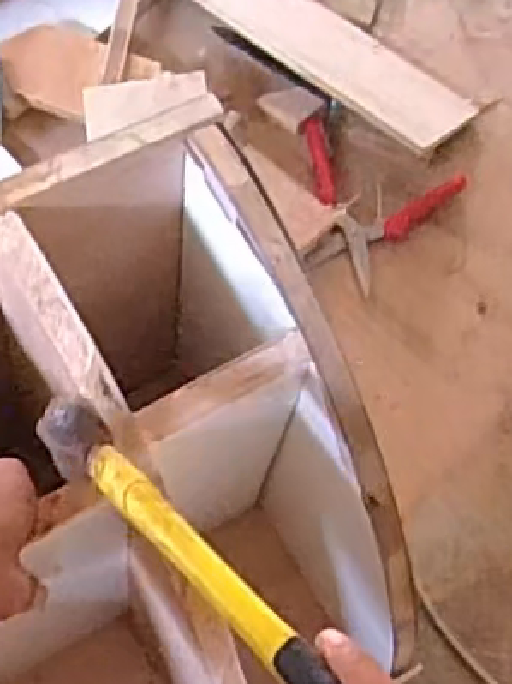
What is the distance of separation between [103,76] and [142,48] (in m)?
0.100

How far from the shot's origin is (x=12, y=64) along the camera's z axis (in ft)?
3.009

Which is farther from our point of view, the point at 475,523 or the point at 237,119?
the point at 475,523

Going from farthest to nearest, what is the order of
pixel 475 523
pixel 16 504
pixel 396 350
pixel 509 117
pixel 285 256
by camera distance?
pixel 475 523, pixel 509 117, pixel 396 350, pixel 285 256, pixel 16 504

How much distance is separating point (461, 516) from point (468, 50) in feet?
2.698

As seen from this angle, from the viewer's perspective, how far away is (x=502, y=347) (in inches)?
35.33

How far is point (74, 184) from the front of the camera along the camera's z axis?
21.23 inches

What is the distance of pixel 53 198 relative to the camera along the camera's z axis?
1.752ft

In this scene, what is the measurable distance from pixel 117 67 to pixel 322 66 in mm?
192

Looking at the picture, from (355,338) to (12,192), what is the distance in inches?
16.59

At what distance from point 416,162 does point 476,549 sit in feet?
2.814

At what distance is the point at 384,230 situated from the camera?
0.935m

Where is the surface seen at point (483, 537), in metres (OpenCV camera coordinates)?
(0.363, 0.313, 1.637)

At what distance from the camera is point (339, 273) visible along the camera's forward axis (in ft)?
2.968

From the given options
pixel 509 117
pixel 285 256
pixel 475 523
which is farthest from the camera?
pixel 475 523

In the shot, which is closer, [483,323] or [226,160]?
[226,160]

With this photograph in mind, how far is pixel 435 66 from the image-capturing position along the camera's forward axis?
104.1 cm

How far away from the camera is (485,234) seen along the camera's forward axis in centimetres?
93.4

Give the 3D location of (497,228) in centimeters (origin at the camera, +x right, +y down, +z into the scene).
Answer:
(21.9, -10.2, 93.8)

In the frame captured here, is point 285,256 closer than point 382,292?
Yes

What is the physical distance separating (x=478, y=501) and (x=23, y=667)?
1.094 metres

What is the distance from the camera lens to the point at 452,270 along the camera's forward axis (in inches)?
36.22

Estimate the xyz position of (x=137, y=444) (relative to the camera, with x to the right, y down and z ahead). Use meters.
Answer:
(-0.060, 0.052, 0.512)
